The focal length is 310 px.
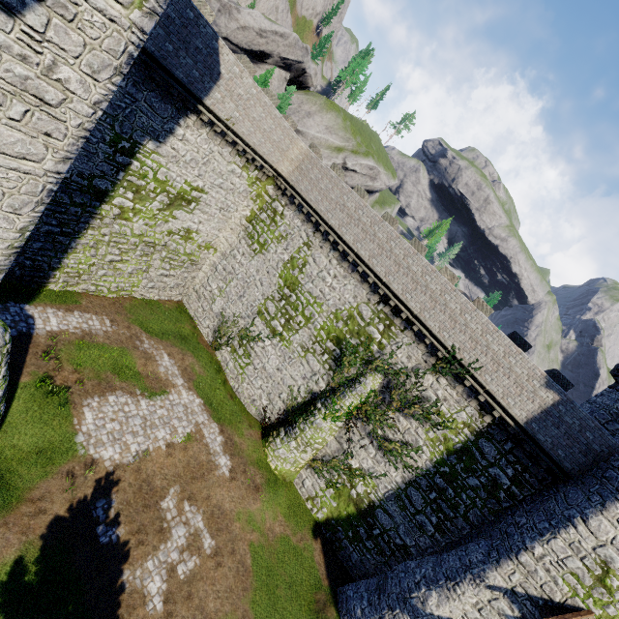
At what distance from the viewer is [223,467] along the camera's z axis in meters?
17.8

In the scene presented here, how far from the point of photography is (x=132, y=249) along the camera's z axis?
19609 mm

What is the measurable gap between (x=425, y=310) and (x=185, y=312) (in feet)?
60.6

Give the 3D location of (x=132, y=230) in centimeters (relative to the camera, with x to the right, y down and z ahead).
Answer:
(-1087, -483, 1895)

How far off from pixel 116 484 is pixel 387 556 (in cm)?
1562

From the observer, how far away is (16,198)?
277 inches

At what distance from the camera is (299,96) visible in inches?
2200

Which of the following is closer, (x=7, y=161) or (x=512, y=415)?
(x=7, y=161)

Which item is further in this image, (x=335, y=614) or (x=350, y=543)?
(x=350, y=543)

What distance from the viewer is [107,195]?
54.7 ft

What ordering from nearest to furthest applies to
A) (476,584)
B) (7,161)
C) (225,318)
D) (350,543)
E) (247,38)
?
(7,161) → (476,584) → (350,543) → (225,318) → (247,38)

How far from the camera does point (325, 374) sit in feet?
66.2

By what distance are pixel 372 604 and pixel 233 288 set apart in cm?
2092

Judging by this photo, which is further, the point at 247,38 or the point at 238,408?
the point at 247,38

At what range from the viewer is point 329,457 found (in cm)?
2023

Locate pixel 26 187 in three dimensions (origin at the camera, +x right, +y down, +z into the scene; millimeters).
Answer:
(-6395, -2766, 6996)

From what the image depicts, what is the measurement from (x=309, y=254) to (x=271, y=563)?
18.3 metres

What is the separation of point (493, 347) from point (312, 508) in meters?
15.2

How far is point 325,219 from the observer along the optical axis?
20.8 m

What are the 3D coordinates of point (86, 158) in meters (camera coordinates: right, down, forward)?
(-10.61, -7.20, 14.73)

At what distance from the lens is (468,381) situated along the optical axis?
16.9 meters

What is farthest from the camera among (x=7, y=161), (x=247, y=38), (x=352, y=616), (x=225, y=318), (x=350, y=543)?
(x=247, y=38)

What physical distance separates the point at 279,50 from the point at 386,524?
210ft
